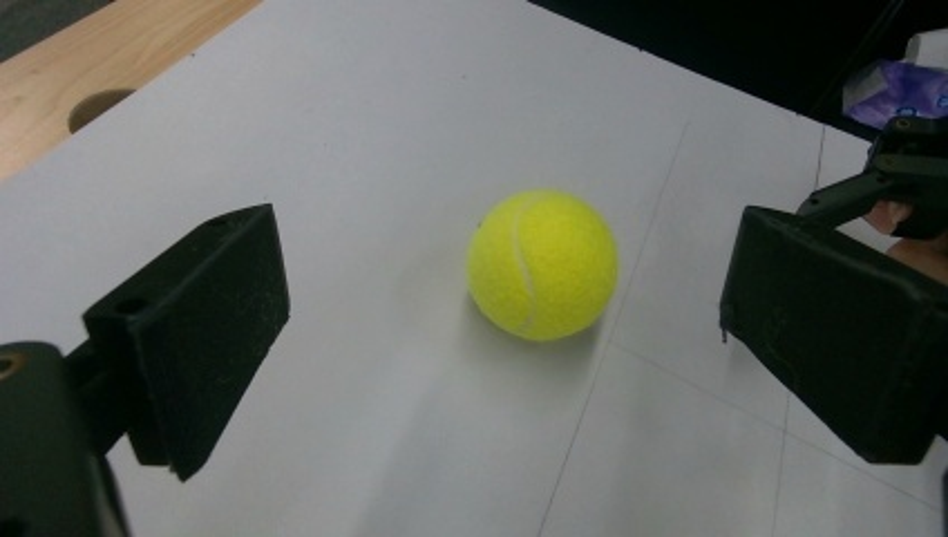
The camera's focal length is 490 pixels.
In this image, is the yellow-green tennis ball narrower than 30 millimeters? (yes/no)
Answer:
no
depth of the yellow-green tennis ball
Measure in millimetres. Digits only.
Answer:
189
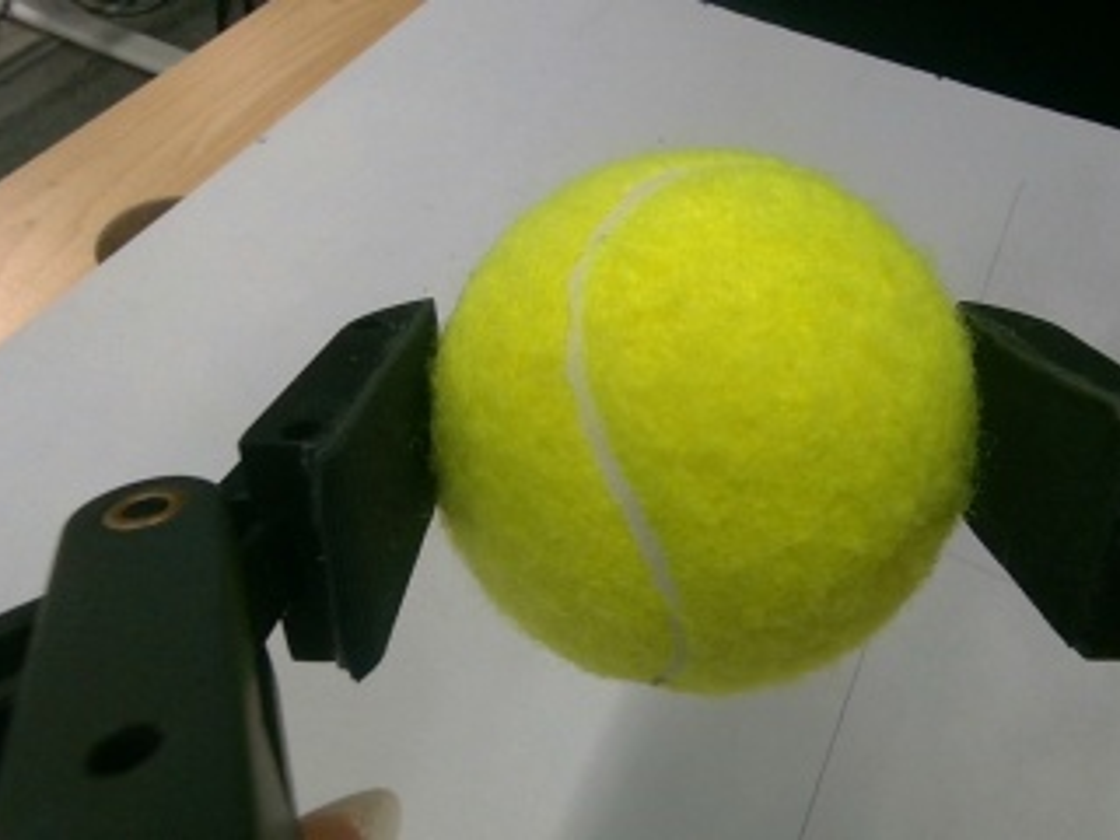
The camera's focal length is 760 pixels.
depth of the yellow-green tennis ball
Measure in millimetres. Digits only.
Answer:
76
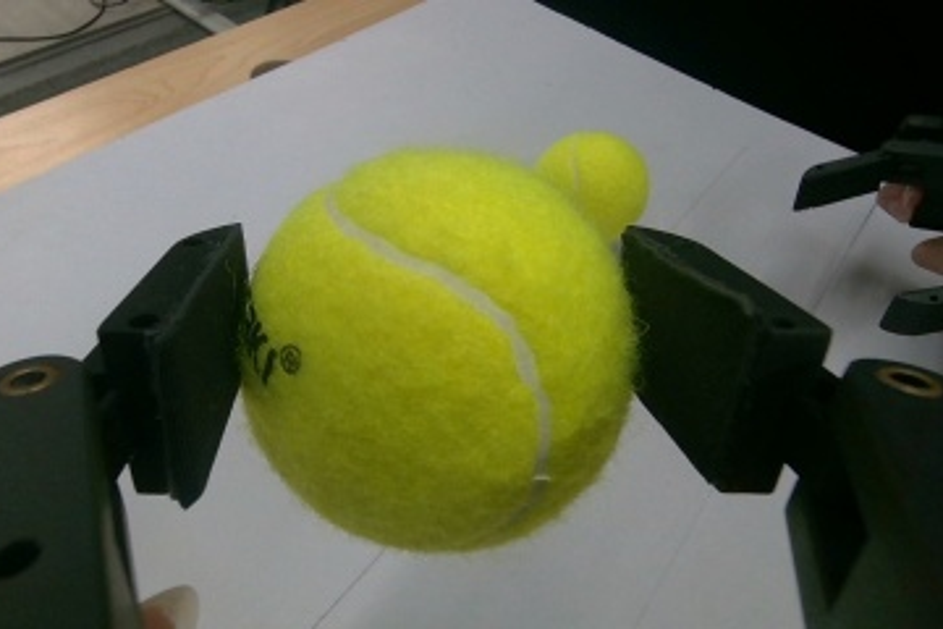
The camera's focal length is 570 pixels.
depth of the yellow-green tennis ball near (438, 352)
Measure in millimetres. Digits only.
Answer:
81
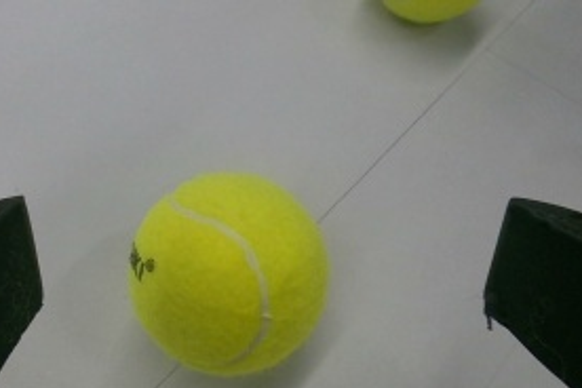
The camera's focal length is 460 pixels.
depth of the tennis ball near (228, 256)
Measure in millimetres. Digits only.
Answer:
125
